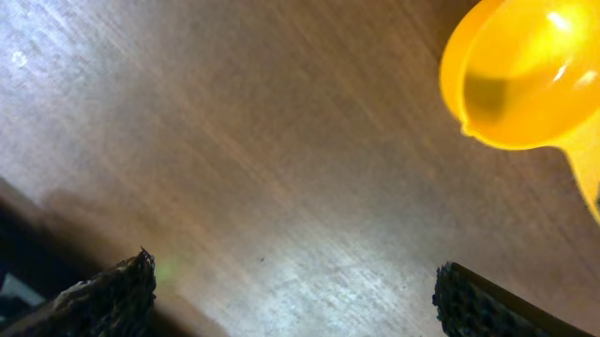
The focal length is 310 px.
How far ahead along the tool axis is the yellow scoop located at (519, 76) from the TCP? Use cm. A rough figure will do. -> About 7 cm.
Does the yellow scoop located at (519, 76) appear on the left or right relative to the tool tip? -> I'd say right.
